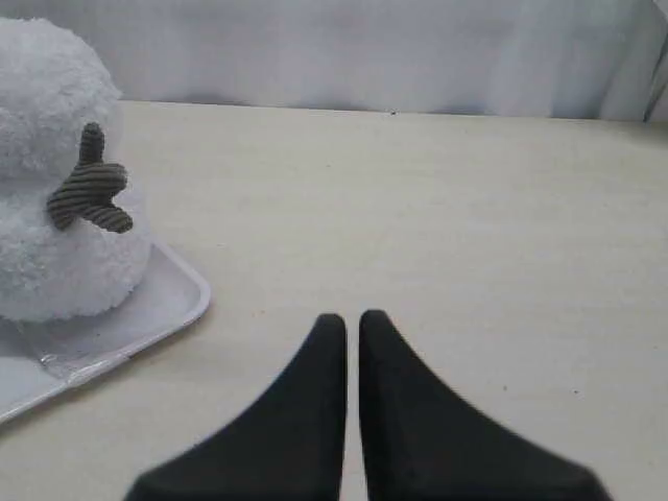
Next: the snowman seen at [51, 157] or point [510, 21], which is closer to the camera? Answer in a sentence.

Of the snowman seen at [51, 157] and point [510, 21], the shallower in depth is the snowman seen at [51, 157].

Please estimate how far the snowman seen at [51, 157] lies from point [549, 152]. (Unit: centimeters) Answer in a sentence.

The direct distance between the snowman seen at [51, 157] and point [549, 152] works out to 56.0 cm.

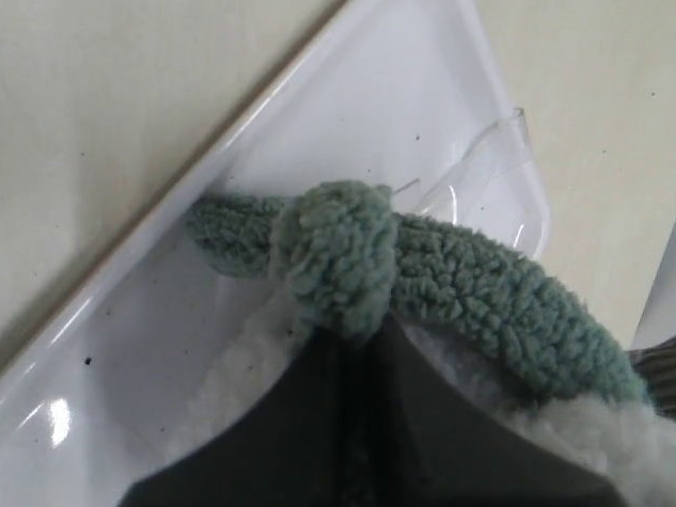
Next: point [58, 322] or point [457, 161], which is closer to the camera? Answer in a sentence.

Of point [58, 322] and point [457, 161], the shallower in depth is point [58, 322].

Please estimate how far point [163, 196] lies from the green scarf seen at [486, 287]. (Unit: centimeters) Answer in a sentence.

The direct distance between point [163, 196] and the green scarf seen at [486, 287] works out to 10.1 cm.

